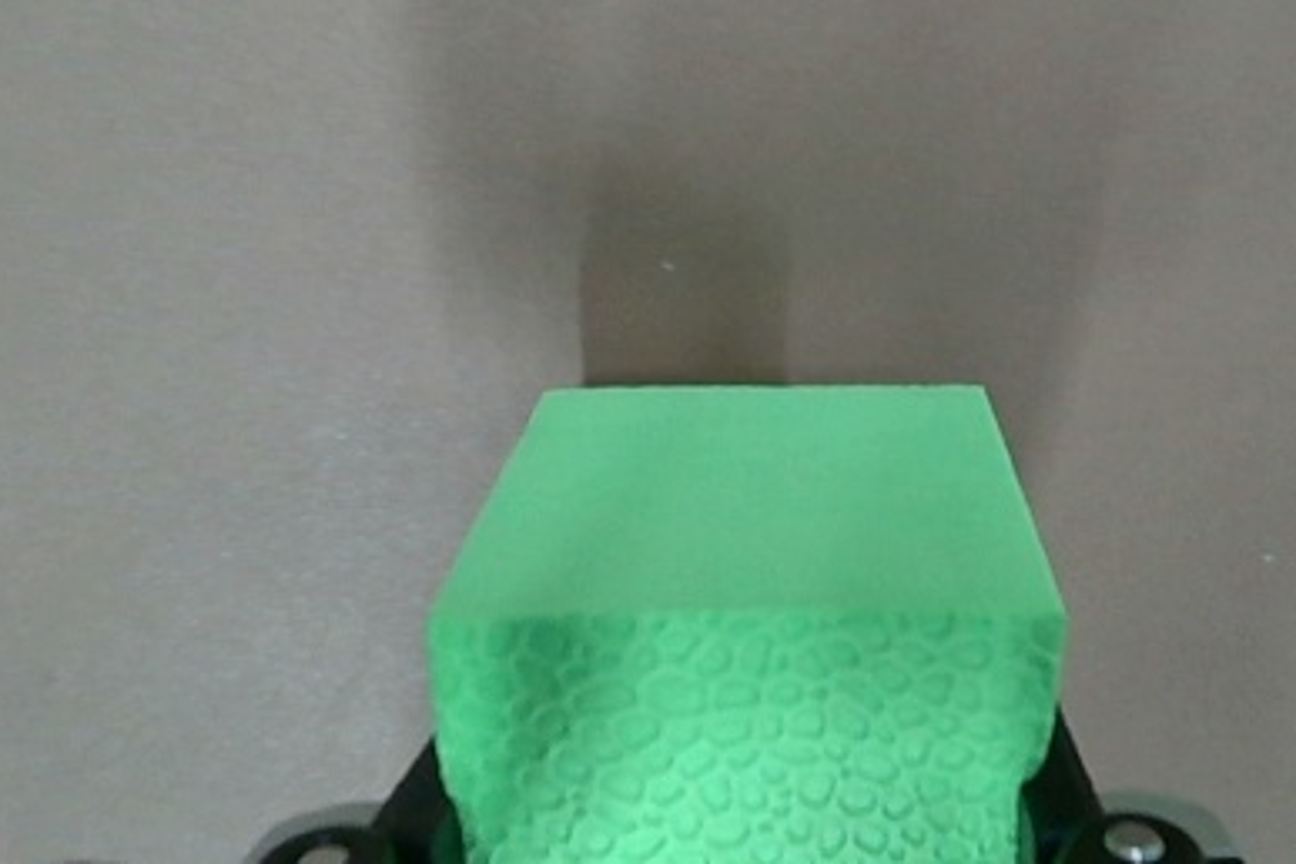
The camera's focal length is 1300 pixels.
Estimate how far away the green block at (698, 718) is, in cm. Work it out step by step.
True size ≈ 5.8 cm
Opposite edges: (440, 718), (1049, 718)
Apparent size = 1049 − 440 = 609 px
Depth = focal length × true size / apparent size = 1300 × 5.8 / 609 = 12.4 cm
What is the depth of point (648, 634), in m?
0.121
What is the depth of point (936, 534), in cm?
13.6
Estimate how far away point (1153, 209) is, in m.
0.198
